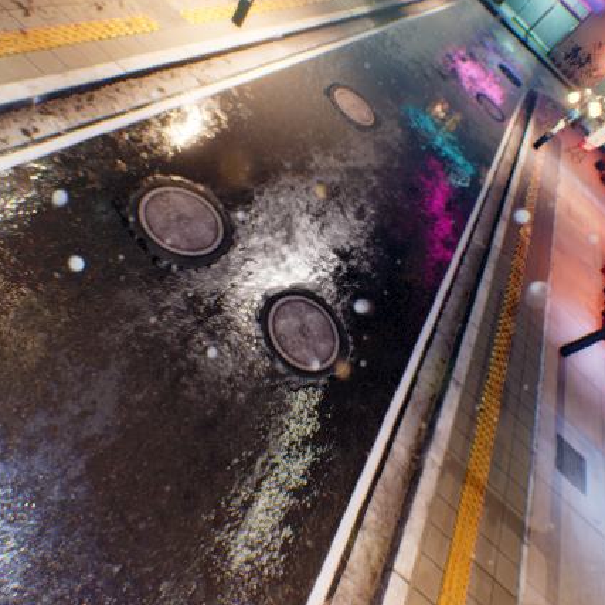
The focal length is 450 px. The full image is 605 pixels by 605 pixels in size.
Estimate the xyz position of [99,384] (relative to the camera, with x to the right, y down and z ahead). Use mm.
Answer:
(-1815, 723, 4307)

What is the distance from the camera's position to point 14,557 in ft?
11.5

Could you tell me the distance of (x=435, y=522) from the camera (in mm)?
5210

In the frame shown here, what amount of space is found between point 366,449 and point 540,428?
11.2 ft

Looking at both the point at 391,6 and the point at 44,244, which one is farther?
the point at 391,6

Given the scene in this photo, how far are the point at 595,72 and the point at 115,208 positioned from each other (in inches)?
1185

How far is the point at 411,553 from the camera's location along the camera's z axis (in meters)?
4.87

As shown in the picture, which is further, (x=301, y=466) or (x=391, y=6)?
(x=391, y=6)

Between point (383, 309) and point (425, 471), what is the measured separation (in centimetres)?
234

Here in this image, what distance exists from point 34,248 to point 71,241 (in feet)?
1.12

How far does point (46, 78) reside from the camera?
5.37 m

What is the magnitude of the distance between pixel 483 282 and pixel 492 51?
55.0ft

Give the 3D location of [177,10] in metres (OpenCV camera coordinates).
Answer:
(-2.10, -4.99, 7.50)

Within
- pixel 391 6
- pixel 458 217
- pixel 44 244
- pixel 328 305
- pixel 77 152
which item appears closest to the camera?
pixel 44 244

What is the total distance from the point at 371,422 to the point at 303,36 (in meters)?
8.79

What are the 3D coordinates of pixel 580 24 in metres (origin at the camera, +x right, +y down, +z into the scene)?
(16.28, -16.26, 24.33)

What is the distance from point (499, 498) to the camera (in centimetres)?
590

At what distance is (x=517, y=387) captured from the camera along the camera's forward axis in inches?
287

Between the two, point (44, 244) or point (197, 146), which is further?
point (197, 146)

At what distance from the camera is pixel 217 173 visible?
640cm

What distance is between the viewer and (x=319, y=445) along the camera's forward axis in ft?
16.9

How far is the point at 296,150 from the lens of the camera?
767 centimetres

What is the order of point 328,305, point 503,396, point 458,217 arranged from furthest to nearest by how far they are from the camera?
1. point 458,217
2. point 503,396
3. point 328,305
